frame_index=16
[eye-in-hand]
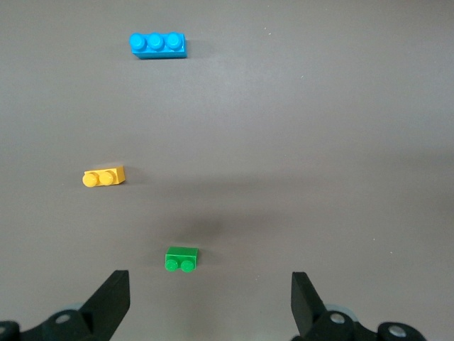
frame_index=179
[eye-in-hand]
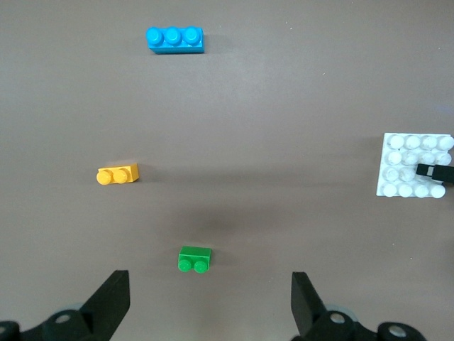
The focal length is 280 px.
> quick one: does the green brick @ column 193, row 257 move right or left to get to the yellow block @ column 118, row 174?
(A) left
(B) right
(A) left
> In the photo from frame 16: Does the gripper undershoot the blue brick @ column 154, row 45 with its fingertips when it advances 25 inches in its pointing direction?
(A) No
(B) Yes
(A) No
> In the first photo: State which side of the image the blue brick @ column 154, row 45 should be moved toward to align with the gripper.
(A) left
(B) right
(B) right
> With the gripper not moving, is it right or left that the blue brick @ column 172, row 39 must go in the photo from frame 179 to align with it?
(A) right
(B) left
(A) right
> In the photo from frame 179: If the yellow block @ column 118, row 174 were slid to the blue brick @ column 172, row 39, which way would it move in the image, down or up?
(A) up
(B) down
(A) up
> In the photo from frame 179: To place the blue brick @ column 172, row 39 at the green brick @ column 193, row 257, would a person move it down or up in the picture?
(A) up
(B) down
(B) down
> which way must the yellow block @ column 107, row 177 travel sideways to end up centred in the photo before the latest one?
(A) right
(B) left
(A) right
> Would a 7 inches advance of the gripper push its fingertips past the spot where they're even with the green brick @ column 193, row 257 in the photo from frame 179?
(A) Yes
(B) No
(B) No
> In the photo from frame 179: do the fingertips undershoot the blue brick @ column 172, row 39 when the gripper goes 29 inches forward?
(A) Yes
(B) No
(B) No
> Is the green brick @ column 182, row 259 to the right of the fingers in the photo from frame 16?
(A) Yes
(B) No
(B) No
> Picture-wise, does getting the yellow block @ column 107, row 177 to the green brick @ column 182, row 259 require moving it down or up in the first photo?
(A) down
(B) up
(A) down
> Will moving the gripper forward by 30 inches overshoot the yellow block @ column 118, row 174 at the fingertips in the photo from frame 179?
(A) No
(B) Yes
(B) Yes
